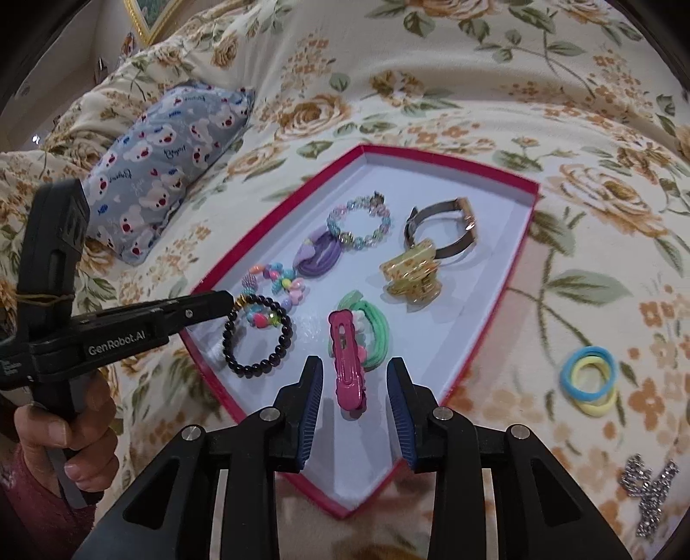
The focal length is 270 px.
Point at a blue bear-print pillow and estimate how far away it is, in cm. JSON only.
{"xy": [135, 187], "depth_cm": 39.5}
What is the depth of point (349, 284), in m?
0.202
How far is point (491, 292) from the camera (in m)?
0.164
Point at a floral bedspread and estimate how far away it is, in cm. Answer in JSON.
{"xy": [408, 88], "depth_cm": 37.4}
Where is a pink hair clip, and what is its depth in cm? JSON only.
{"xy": [350, 395], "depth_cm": 13.6}
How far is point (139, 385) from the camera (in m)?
0.235
